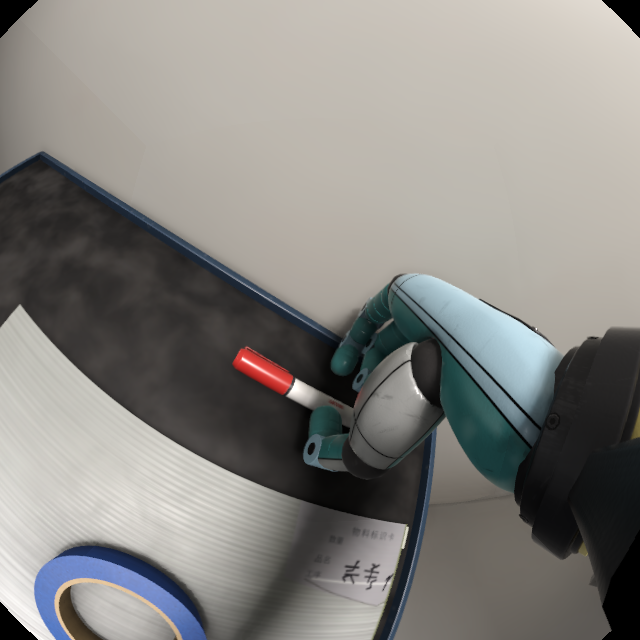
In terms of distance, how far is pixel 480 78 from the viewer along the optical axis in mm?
76

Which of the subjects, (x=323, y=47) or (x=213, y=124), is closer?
(x=323, y=47)

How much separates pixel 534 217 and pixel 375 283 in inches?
5.28

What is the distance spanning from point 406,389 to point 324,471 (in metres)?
0.145

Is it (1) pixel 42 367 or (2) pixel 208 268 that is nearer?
(1) pixel 42 367

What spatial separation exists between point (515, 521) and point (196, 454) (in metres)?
1.159

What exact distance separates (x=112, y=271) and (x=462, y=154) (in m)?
0.282

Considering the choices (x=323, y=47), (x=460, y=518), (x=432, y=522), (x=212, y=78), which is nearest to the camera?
(x=323, y=47)

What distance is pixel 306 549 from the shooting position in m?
0.137

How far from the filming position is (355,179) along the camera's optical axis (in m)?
0.147

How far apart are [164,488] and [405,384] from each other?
160 mm

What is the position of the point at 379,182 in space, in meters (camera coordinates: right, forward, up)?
(0.038, 0.144, 0.087)

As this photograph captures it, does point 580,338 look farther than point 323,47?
Yes

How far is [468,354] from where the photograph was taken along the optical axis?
2.60 inches

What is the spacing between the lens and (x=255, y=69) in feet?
0.338

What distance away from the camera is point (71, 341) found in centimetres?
13.0

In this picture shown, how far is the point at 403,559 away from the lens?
0.161 metres

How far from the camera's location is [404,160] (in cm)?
12.9

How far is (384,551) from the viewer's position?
157 mm

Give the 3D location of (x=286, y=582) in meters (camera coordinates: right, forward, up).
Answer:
(-0.024, 0.114, -0.188)

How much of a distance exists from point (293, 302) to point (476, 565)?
4.044ft

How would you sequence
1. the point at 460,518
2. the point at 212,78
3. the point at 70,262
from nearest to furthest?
the point at 212,78, the point at 70,262, the point at 460,518

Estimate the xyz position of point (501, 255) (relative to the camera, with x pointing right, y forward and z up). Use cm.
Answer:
(13.0, 14.8, 4.6)
